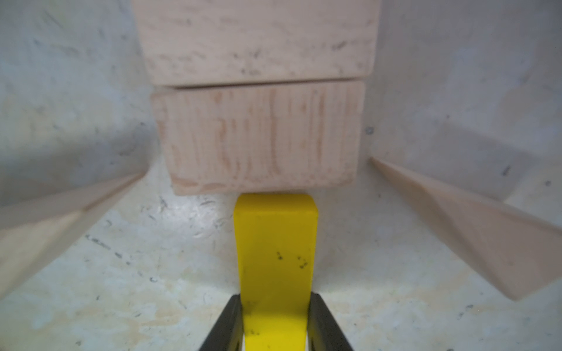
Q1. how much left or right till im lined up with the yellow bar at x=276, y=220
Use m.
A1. 0.001 left

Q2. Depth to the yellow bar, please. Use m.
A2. 0.067

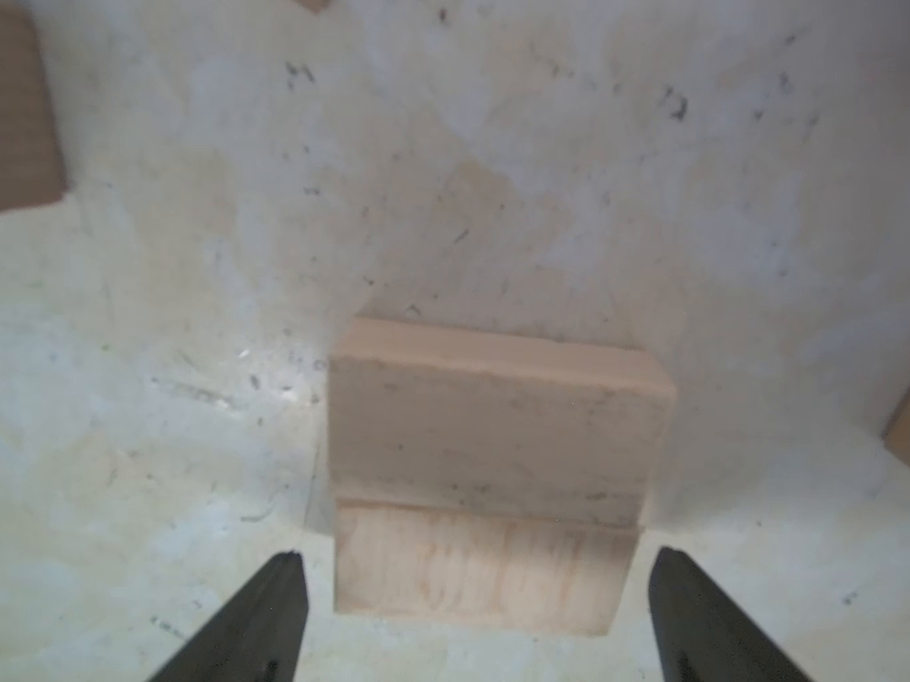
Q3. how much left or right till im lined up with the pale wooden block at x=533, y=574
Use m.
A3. 0.009 right

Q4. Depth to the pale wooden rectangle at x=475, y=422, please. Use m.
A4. 0.076

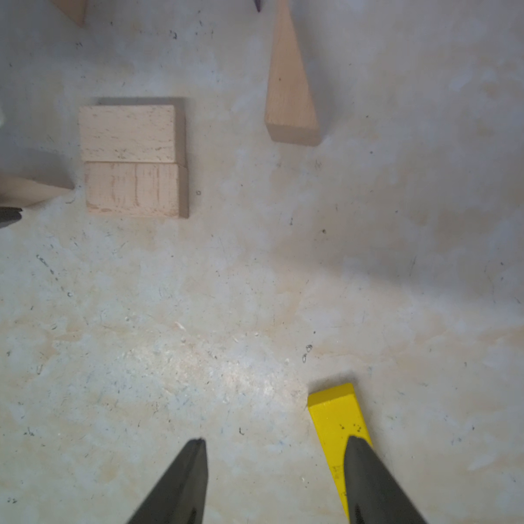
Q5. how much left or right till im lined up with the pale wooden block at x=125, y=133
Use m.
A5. 0.089 left

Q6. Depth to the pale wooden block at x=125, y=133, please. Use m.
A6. 0.167

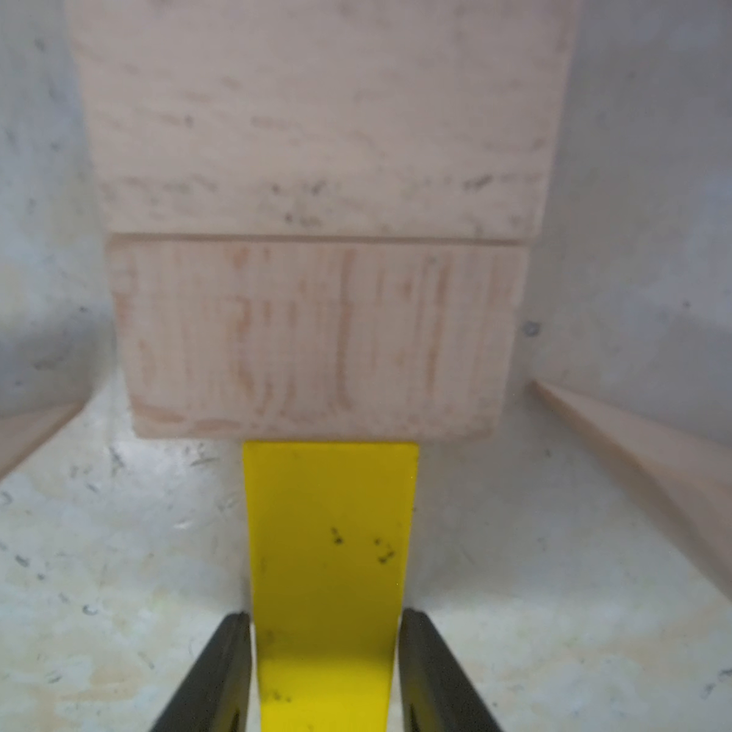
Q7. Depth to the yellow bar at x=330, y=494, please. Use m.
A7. 0.071

